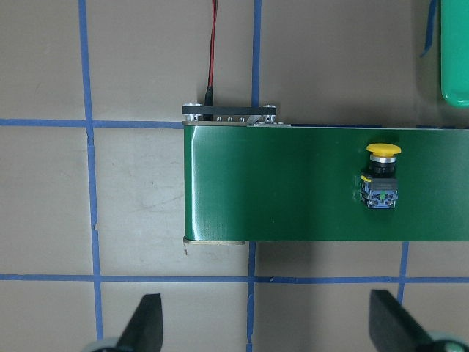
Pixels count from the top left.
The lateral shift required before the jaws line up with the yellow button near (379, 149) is 16.2 cm right.
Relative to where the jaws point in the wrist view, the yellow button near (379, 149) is 6.1 cm up.
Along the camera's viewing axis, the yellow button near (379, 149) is 41.9 cm out.
